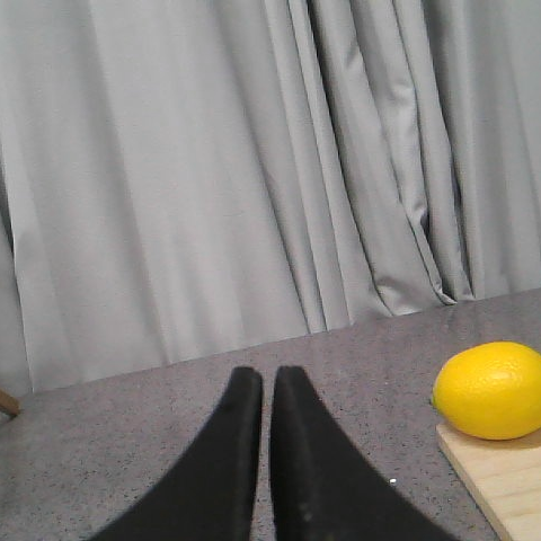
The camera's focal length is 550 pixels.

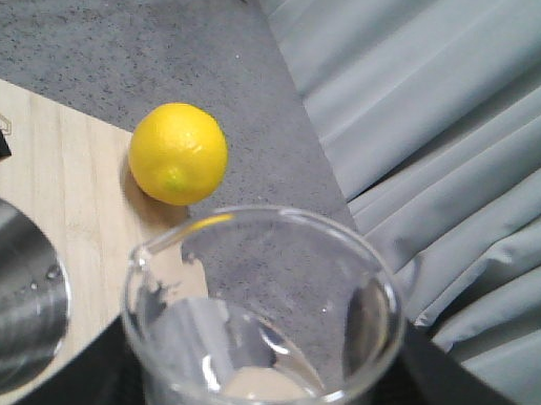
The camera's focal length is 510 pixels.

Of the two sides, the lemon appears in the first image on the right.
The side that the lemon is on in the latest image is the left.
